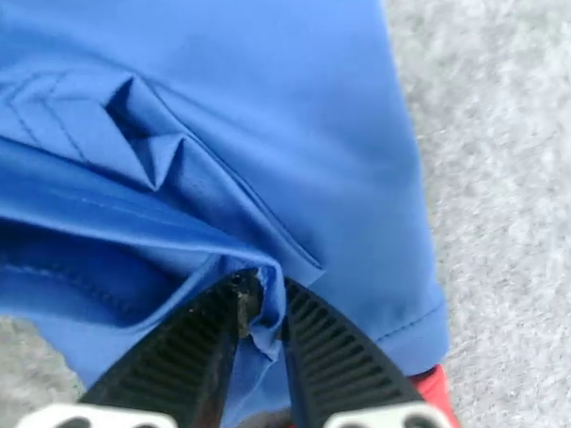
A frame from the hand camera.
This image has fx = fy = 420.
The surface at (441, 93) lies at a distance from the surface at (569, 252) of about 4.6 inches.
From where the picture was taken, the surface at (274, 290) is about 4.8 inches away.
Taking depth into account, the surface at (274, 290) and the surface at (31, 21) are 3.7 inches apart.
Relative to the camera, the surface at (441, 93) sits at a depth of 6.1 inches.
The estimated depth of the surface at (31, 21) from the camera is 4.2 inches.
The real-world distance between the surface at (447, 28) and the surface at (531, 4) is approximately 1.4 inches.
